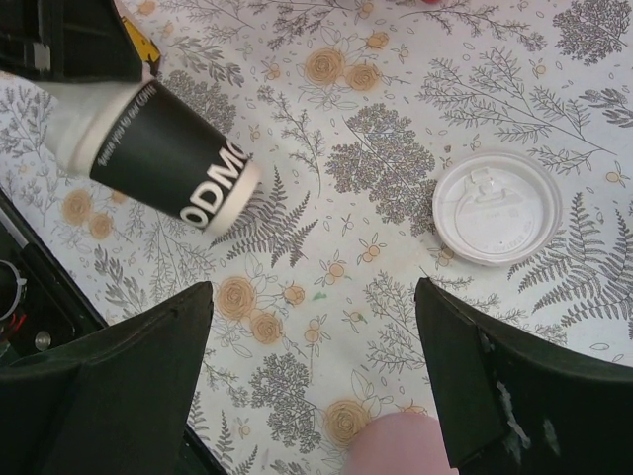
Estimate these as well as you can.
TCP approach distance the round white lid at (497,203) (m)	0.141
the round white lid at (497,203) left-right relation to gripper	right
